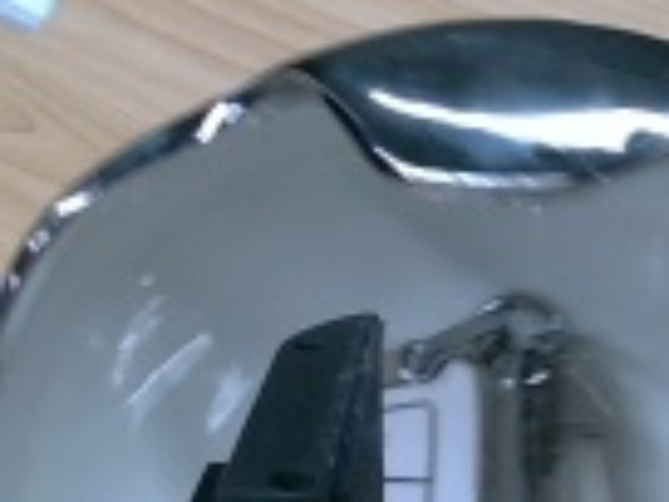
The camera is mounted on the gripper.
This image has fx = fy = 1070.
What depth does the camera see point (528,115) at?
~11.4 centimeters
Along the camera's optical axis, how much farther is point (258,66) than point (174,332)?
~16.4 centimeters
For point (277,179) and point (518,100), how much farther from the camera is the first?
~3.0 centimeters
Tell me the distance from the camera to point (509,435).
~16.7 centimeters
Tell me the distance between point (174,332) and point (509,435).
~5.4 centimeters
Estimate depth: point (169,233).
~14.5 centimeters
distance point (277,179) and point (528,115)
~4.2 centimeters
